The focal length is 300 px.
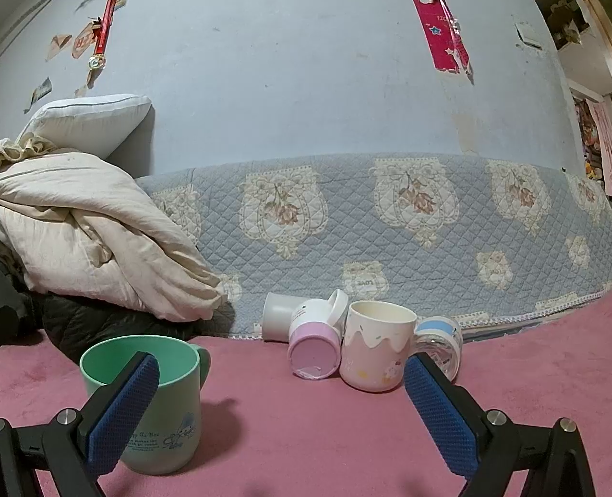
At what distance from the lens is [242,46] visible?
707mm

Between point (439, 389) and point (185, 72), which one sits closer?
point (439, 389)

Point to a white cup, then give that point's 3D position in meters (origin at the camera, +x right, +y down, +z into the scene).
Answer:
(278, 317), at (-0.042, 0.104, 0.437)

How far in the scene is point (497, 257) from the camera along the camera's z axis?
547 mm

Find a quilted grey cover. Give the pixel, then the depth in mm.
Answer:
[402,233], 587 mm

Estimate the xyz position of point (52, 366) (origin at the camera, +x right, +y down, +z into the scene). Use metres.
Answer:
(-0.363, 0.165, 0.281)

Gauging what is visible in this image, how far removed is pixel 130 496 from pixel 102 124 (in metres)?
0.763

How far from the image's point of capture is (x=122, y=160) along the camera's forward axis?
0.760 metres

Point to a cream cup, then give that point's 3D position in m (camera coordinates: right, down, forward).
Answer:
[376,348], at (0.077, 0.106, 0.300)

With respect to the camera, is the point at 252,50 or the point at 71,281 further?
the point at 252,50

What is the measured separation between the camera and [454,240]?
570 millimetres

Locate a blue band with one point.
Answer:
[436,325]

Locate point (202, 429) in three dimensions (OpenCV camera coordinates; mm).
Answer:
(-94, 168, 225)

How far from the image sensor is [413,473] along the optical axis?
0.172m

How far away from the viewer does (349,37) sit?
2.202ft

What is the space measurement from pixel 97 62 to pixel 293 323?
1155 millimetres

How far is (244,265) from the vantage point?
2.034 ft

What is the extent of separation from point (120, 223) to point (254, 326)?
0.301 meters

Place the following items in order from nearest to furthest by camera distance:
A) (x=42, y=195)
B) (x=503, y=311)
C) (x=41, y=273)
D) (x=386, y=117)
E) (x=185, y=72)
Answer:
1. (x=41, y=273)
2. (x=42, y=195)
3. (x=503, y=311)
4. (x=386, y=117)
5. (x=185, y=72)

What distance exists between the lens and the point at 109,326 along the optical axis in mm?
343

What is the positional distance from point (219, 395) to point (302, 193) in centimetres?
45.5
